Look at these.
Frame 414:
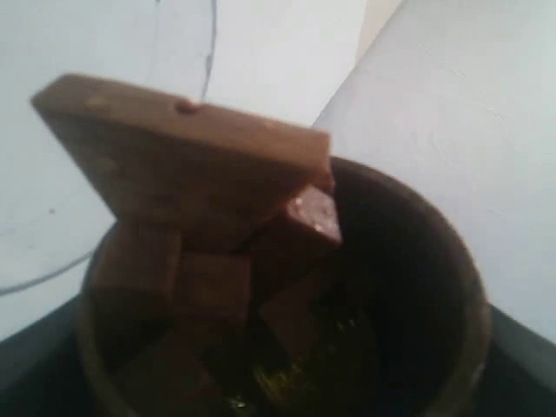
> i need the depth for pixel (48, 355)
about 6.8 cm
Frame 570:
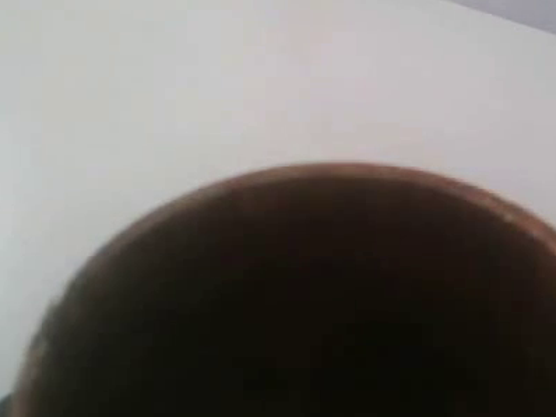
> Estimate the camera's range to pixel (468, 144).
about 29.8 cm
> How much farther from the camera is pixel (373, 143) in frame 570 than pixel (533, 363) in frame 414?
23.5 cm
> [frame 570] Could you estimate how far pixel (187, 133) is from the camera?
about 31.4 cm
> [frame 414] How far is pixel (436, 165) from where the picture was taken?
about 81.3 cm
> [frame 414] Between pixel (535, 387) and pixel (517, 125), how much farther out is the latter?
about 78.2 cm
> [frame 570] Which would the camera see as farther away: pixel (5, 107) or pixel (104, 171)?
pixel (5, 107)
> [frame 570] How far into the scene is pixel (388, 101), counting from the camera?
about 33.2 cm
